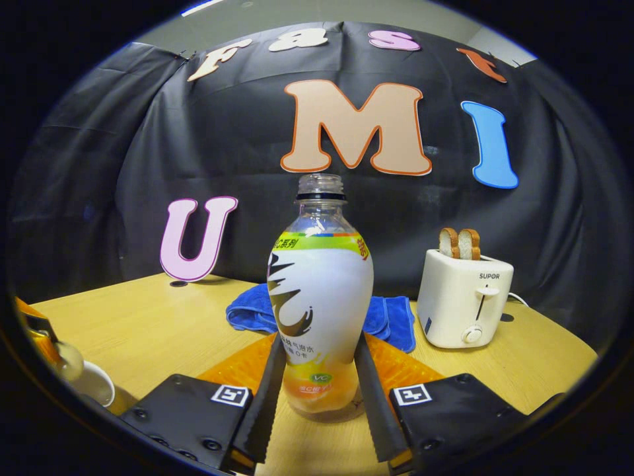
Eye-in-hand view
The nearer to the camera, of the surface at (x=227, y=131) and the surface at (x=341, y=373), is the surface at (x=341, y=373).
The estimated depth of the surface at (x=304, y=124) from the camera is 48.4 cm.
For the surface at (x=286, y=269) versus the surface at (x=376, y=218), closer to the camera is the surface at (x=286, y=269).
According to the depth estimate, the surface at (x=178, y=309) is 38.7 cm from the camera.
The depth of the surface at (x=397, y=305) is 42.0 cm.
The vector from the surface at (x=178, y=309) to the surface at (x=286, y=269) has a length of 45.3 cm.
